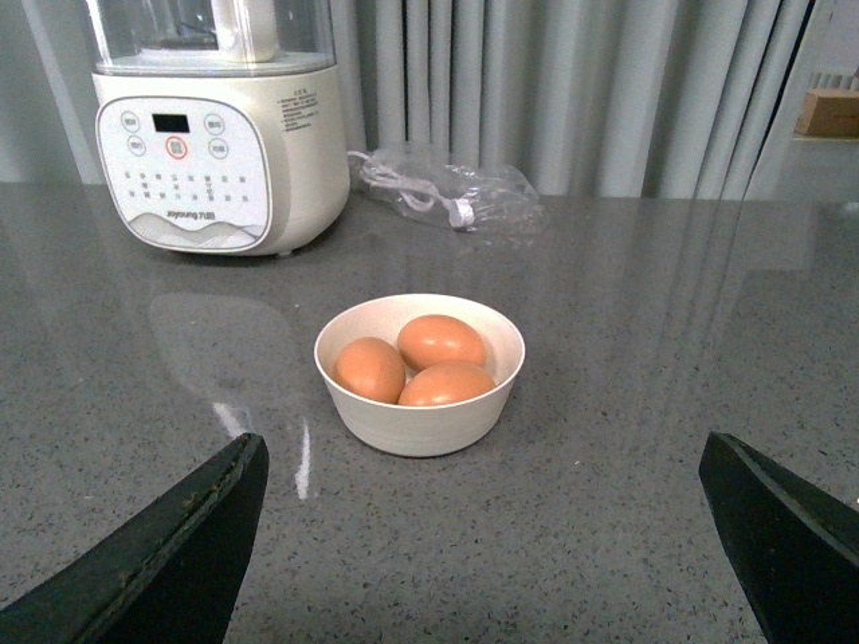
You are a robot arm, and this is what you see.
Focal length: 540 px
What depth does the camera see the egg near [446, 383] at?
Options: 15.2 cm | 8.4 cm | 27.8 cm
27.8 cm

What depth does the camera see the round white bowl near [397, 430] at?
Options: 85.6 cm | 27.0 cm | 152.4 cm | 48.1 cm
27.0 cm

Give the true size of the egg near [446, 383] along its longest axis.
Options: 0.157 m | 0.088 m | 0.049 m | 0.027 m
0.049 m

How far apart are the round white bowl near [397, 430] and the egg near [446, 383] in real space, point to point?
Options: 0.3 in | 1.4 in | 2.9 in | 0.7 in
1.4 in

